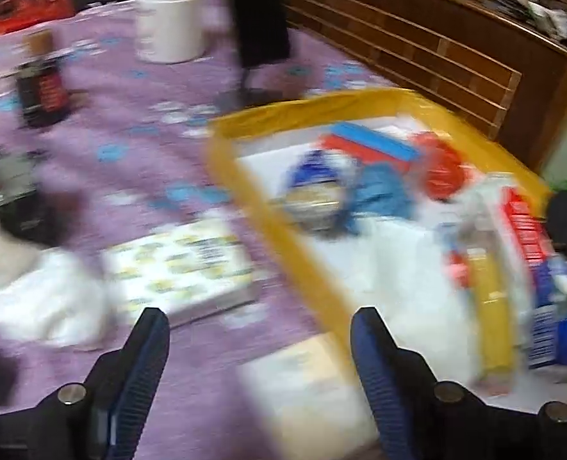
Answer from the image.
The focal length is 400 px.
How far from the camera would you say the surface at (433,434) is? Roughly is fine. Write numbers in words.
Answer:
sixty-nine millimetres
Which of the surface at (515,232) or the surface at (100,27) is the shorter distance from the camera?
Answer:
the surface at (515,232)
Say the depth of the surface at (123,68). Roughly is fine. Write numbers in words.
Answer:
four hundred twenty-nine millimetres
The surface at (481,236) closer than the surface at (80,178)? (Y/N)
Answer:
Y
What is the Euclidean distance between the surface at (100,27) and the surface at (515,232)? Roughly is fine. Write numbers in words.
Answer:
six hundred thirty-three millimetres
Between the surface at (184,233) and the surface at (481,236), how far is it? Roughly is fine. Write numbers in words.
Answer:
one hundred eighty-seven millimetres
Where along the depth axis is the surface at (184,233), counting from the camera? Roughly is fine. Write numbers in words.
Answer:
two hundred twenty-six millimetres
